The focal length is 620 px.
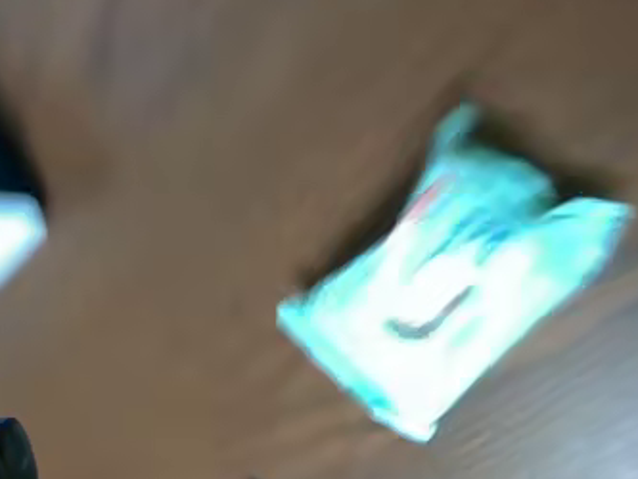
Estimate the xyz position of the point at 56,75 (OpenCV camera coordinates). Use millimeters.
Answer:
(-148, -93, 352)

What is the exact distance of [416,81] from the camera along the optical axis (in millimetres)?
253

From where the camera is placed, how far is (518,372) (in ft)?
0.827

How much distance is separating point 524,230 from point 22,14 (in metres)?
0.309

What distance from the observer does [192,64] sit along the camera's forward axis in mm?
304

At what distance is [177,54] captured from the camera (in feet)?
1.011

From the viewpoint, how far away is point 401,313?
0.784 feet

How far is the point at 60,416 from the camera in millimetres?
395

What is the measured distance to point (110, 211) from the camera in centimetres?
34.7

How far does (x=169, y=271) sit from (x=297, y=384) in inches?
3.61

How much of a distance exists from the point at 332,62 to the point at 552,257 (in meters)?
0.124

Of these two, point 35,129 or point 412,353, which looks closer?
point 412,353

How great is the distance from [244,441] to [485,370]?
0.138 m

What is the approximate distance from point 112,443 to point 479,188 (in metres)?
0.278

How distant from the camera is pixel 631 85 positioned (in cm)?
21.7

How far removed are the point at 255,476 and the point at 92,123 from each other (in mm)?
209

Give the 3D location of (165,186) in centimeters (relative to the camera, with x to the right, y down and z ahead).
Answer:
(-7.9, -2.8, 32.5)

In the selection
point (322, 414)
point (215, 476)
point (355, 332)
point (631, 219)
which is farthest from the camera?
point (215, 476)

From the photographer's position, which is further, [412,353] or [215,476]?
[215,476]

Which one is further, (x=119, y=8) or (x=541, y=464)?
(x=119, y=8)

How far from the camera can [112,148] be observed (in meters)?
0.338

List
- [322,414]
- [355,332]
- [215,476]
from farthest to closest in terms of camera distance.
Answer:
[215,476] > [322,414] > [355,332]

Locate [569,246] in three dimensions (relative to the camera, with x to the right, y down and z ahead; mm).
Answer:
(90, 2, 220)
